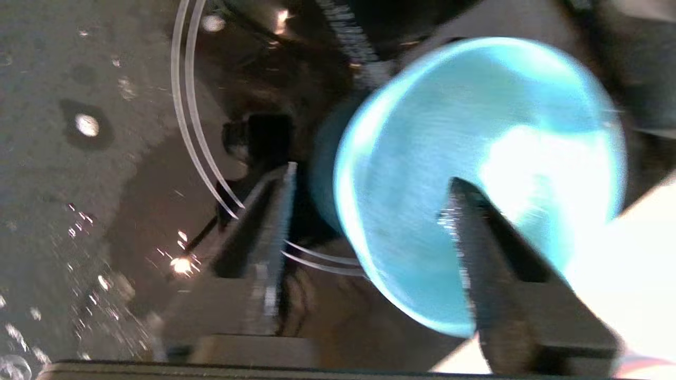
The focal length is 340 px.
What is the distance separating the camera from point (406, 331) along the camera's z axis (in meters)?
0.209

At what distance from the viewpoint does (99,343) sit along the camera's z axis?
0.161m

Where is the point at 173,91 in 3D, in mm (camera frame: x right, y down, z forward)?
(-81, -48, 167)

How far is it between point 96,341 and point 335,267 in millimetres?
121

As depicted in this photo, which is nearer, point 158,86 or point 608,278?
point 158,86

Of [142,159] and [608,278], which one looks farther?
[608,278]

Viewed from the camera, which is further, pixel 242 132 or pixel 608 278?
pixel 608 278

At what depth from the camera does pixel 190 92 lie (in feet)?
0.552

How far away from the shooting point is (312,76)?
183 mm

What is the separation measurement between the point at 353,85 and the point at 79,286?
167 mm

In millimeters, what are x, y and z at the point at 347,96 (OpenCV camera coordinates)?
(4, -52, 189)

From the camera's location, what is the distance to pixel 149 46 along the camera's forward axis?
0.162 metres

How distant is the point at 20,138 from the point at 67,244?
0.050m

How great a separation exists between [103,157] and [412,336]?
193mm

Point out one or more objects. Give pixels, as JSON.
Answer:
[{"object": "bowl", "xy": [476, 174]}]

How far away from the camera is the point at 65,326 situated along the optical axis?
0.158 m

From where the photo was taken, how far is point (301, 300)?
0.193 m

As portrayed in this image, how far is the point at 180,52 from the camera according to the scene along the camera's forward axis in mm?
166
